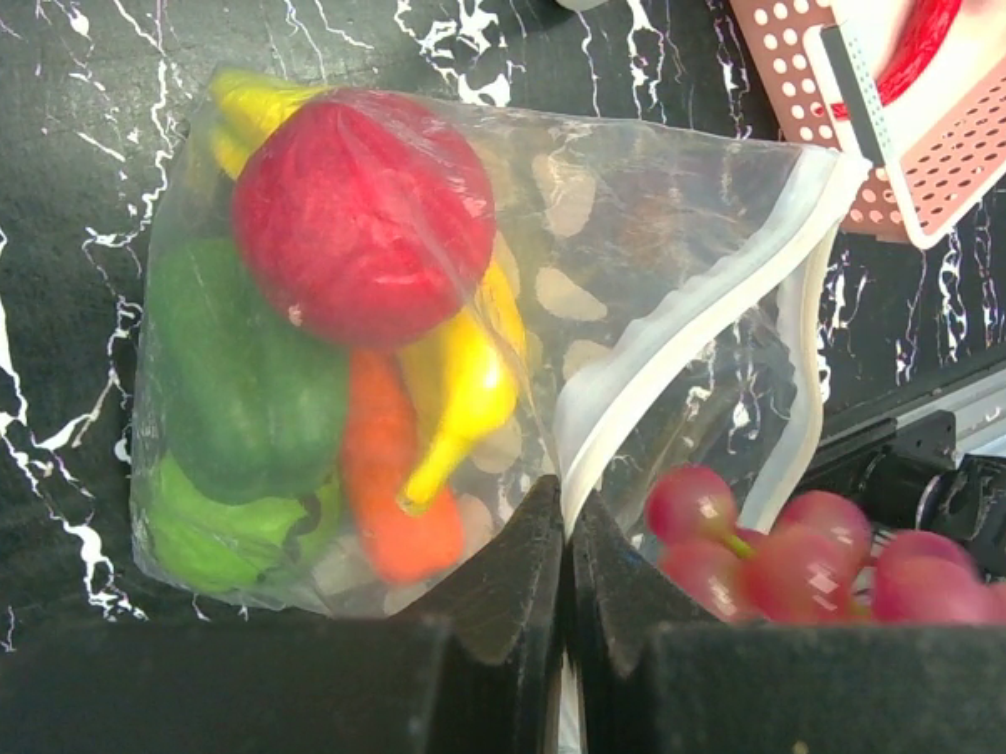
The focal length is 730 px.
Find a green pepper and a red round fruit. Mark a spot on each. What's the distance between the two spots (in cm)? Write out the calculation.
Green pepper: at (248, 380), depth ≈ 22.2 cm
Red round fruit: at (361, 201), depth ≈ 18.8 cm
Offset in the image plane ≈ 6.4 cm
Depth offset = 22.2 - 18.8 = 3.4 cm
Straight-line distance = √(offset in the image plane² + depth offset²) = √(6.4² + 3.4²) = 7.2 cm
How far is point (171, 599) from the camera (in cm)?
33.4
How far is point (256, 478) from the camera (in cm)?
23.5
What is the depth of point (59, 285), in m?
0.29
